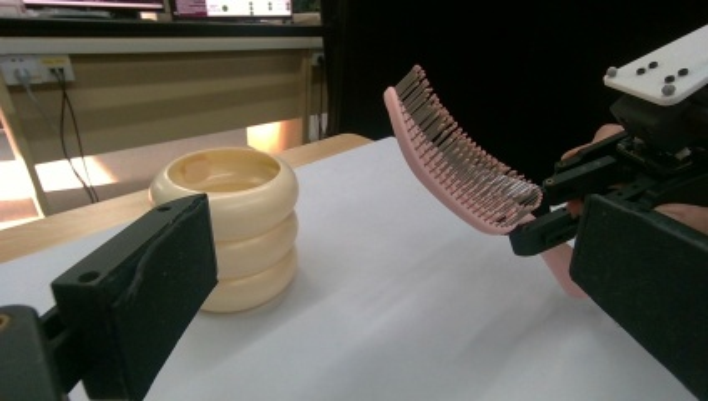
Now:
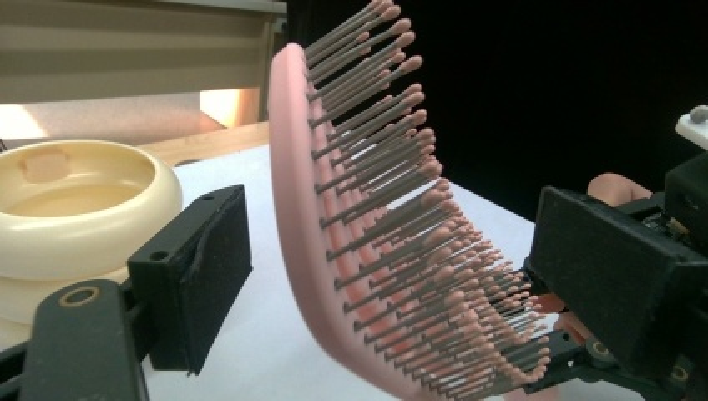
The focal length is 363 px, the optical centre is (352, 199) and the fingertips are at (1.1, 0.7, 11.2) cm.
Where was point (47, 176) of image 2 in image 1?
[197, 177]
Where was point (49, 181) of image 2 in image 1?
[198, 181]
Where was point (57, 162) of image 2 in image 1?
[203, 167]
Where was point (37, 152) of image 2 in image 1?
[191, 159]
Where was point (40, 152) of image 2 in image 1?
[193, 159]
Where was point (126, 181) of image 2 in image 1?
[251, 178]
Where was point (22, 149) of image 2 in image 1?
[182, 158]
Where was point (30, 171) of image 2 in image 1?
[187, 174]
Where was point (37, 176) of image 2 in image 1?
[191, 177]
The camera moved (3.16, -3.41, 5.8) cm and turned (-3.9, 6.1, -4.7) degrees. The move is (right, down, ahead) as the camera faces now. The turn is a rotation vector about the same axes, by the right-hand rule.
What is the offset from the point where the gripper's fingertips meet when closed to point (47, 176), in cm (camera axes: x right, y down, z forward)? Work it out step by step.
In image 1: (197, 177)
Lens distortion: small
With the camera's turn undone = (197, 177) rotated by (3.9, -6.1, 4.7) degrees = (151, 135)
Shift in x = 151 − 47 = 104 px
Pixels from centre = 151 − 352 = -201 px
Depth = (focal length × move right − pixels from centre × move ahead) ÷ shift = (363 × 3.16 − (-201) × 5.8) ÷ 104 = (1147.08 − (-1165.8)) ÷ 104 = 2312.88 ÷ 104 = 22.2 cm
Right of the camera ≈ -18.9 cm
Down from the camera ≈ -1.4 cm
Offset = (right, down, depth) − fingertips = (-18.9, -1.4, 22.2) − (1.1, 0.7, 11.2) = (-20.0, -2.1, 11.0) cm
Between the fingers? no
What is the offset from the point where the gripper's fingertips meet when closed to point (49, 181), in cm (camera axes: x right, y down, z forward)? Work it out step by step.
In image 1: (198, 181)
Lens distortion: small
With the camera's turn undone = (198, 181) rotated by (3.9, -6.1, 4.7) degrees = (152, 139)
Shift in x = 152 − 49 = 103 px
Pixels from centre = 152 − 352 = -200 px
Depth = (focal length × move right − pixels from centre × move ahead) ÷ shift = (363 × 3.16 − (-200) × 5.8) ÷ 103 = (1147.08 − (-1160)) ÷ 103 = 2307.08 ÷ 103 = 22.4 cm
Right of the camera ≈ -18.9 cm
Down from the camera ≈ -1.1 cm
Offset = (right, down, depth) − fingertips = (-18.9, -1.1, 22.4) − (1.1, 0.7, 11.2) = (-20.0, -1.8, 11.2) cm
Between the fingers? no
